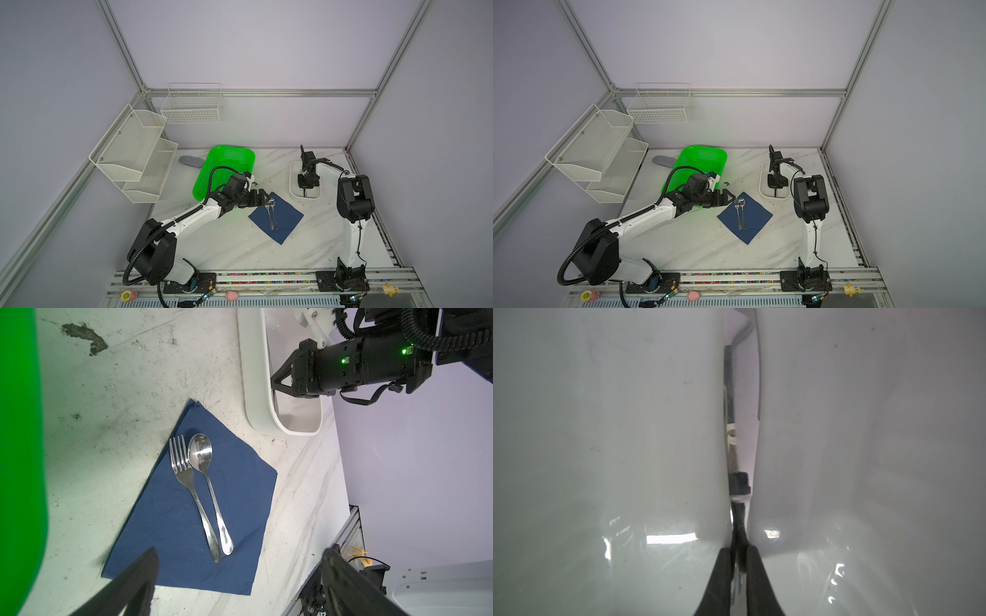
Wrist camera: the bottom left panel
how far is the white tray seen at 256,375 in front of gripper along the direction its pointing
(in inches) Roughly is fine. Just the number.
9

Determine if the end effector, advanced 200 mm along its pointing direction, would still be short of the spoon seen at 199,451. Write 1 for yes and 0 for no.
0

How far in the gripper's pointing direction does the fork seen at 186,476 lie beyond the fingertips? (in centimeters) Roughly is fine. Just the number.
12

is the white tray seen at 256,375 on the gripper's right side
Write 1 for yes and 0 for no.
1

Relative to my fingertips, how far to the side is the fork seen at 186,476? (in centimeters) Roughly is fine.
left by 7

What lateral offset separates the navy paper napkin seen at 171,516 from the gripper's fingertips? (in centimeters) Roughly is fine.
left by 8

